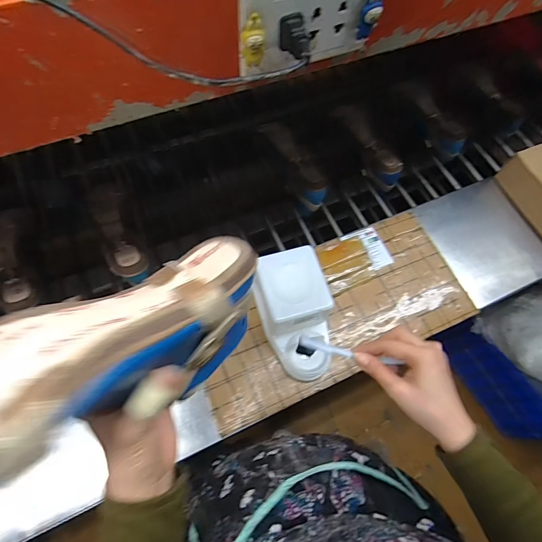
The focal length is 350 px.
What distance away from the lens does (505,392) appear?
1.198 metres

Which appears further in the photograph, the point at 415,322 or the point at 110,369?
the point at 415,322

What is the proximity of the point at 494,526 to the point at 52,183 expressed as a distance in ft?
3.013

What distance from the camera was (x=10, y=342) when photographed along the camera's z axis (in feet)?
0.633

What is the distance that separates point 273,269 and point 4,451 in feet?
1.306

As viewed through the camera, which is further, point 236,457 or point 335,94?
point 335,94

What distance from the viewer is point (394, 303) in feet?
2.070

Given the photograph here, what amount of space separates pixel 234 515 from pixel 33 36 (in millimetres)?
433

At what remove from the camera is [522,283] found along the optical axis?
70.3 centimetres

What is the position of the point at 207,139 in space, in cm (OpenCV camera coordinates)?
(-16.7, -34.8, 91.8)

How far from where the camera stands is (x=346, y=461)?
1.252 ft

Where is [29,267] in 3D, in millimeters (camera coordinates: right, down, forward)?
(-446, -7, 641)

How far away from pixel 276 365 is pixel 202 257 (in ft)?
1.126

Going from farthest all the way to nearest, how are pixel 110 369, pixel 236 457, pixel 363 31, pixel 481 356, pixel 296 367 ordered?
1. pixel 481 356
2. pixel 296 367
3. pixel 236 457
4. pixel 363 31
5. pixel 110 369

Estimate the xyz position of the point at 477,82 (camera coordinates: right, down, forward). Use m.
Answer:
(0.544, -0.497, 0.915)

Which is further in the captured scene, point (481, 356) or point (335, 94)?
point (481, 356)

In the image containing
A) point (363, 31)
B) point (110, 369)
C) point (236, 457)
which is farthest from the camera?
point (236, 457)

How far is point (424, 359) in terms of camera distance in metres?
0.352

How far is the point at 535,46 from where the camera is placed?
3.357 ft

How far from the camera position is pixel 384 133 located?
94.2cm

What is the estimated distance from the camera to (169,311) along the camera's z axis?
0.726ft

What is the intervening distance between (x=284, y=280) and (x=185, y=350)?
0.290 m

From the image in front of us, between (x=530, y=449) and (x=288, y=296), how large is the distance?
1361mm
